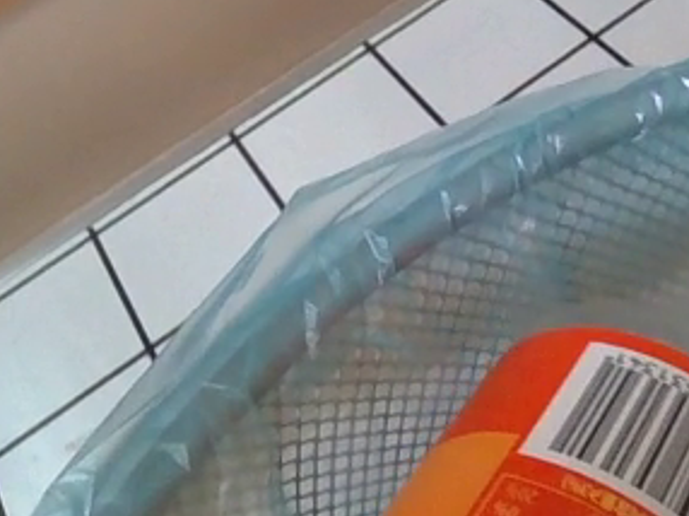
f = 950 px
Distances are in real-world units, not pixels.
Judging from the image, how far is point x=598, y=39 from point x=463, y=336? around 16.5 in
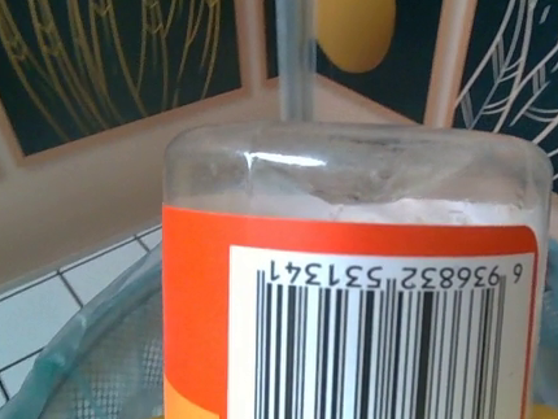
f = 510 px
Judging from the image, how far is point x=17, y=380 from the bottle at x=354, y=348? around 21.7 in
